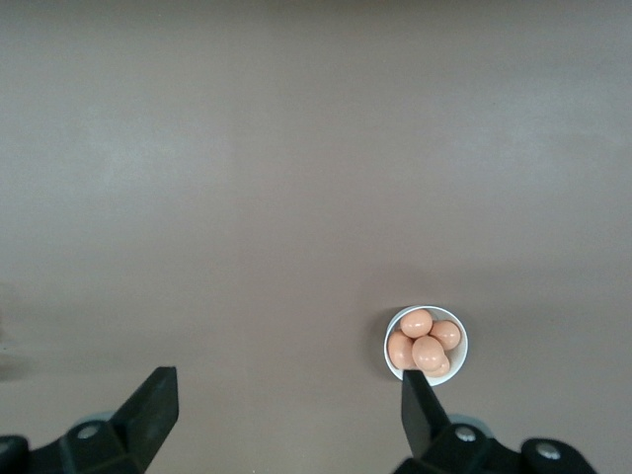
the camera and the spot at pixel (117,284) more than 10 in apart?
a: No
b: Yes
b: Yes
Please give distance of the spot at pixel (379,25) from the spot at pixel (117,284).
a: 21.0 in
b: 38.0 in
a: 21.0 in
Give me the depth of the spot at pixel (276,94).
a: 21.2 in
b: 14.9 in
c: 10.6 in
a: 21.2 in
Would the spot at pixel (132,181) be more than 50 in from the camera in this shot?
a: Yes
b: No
b: No
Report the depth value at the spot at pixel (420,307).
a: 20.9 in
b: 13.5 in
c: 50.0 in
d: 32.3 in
a: 20.9 in
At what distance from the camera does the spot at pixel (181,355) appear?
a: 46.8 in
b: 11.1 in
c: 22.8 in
c: 22.8 in
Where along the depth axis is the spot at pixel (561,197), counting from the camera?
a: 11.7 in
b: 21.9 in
b: 21.9 in
